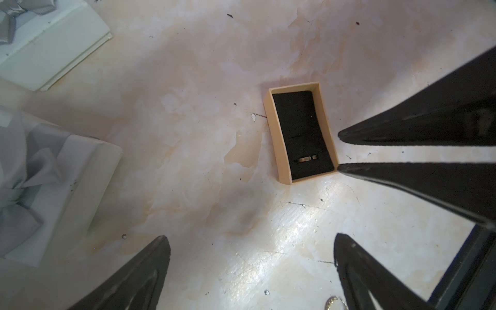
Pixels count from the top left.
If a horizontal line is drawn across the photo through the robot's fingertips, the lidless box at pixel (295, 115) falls above it.
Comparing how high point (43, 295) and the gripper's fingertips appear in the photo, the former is lower.
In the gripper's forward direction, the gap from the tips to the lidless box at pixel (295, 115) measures 9.1 cm.
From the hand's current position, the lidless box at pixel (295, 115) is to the right.
